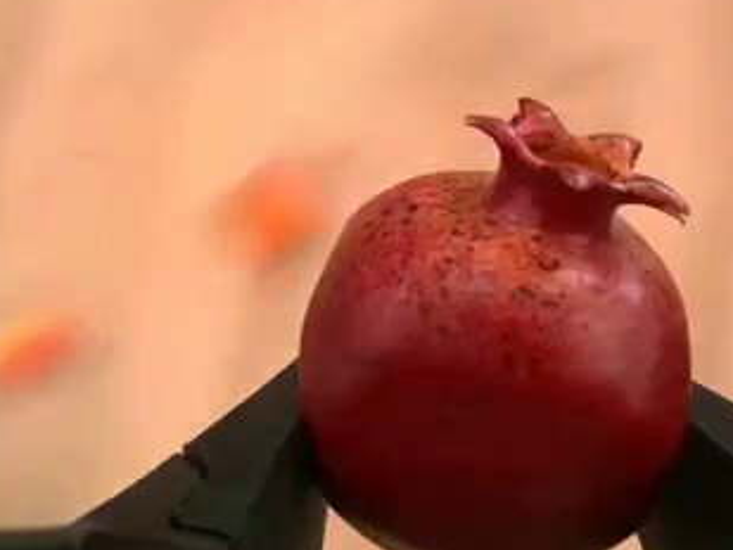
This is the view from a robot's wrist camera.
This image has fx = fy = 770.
what depth is the dark red pomegranate at <496, 373> at
(Unit: meters)
0.071 m
Which lies at the greater depth: pixel <96, 36> or pixel <245, 482>?
Pixel <96, 36>
What's the distance from my viewpoint to pixel <345, 91>, in meters?
0.425 m
Please estimate how far pixel <634, 439> lies from the dark red pomegranate at <496, 373>. (Unit: meters)
0.015 m
